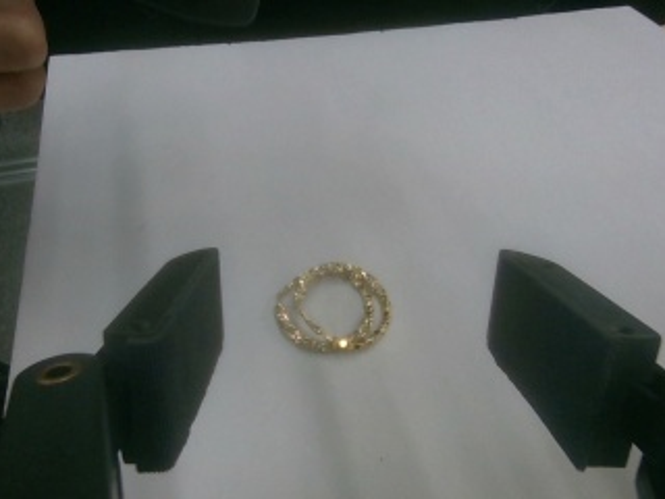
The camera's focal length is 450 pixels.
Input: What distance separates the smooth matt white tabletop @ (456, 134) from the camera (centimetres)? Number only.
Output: 29.0
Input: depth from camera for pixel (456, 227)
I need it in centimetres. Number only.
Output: 24.0
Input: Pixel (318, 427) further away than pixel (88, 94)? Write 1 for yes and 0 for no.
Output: 0
